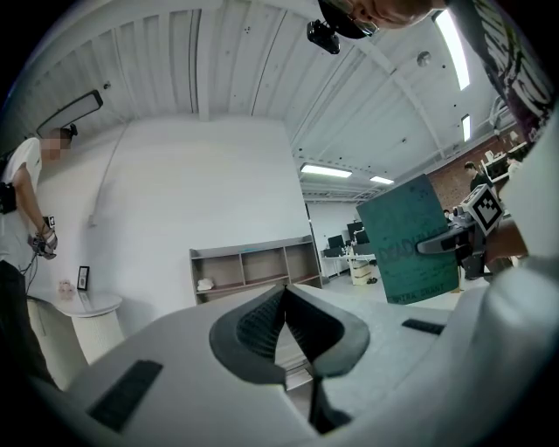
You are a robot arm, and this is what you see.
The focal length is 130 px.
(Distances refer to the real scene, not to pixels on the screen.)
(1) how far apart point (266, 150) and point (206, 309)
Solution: ~1.46 metres
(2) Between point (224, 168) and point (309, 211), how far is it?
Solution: ~3.49 metres
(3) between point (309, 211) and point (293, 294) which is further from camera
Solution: point (309, 211)
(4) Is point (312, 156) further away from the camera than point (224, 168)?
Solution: yes
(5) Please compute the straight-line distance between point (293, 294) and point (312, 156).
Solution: ~2.75 metres
